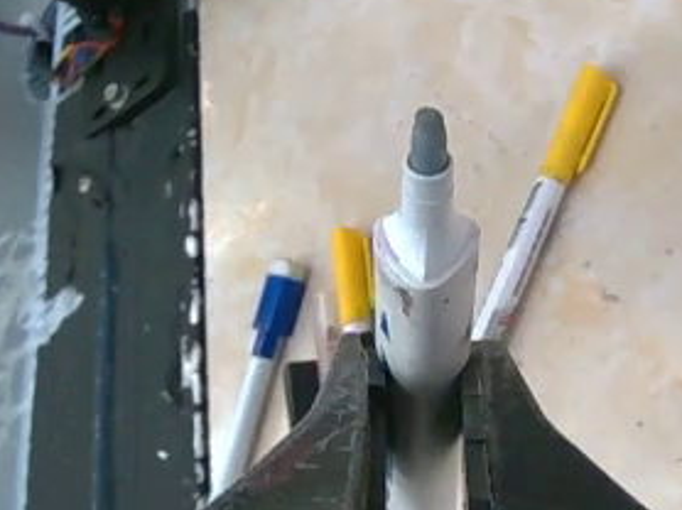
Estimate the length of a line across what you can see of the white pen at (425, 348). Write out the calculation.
Actual size: about 1.1 cm
Endpoints: (379, 348), (469, 348)
Size in the image = 469 - 379 = 90 px
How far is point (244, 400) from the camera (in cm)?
37.4
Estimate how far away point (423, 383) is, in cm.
12.2
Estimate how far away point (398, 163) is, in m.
0.38
